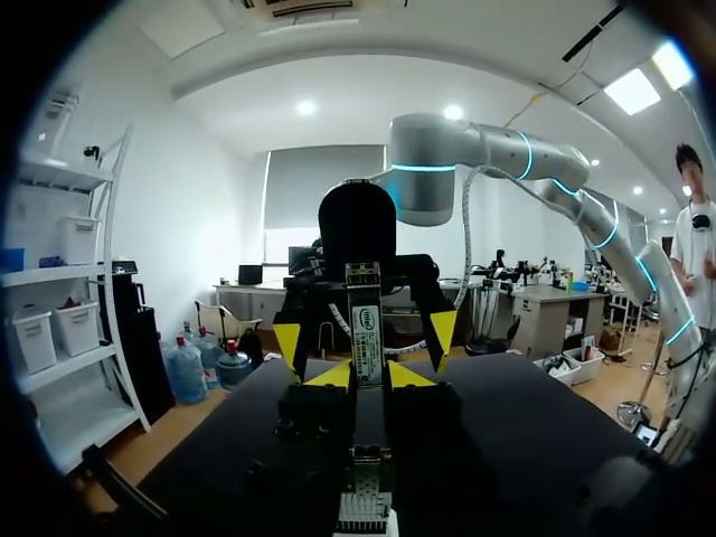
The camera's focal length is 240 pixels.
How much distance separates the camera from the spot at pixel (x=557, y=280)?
7 ft
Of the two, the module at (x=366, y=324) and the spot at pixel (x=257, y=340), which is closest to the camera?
the module at (x=366, y=324)
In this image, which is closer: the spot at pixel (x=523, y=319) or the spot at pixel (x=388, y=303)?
the spot at pixel (x=523, y=319)
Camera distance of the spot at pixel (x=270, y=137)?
8 ft
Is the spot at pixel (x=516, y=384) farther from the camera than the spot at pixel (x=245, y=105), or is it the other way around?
the spot at pixel (x=245, y=105)
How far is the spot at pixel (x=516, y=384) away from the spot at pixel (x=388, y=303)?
8 ft
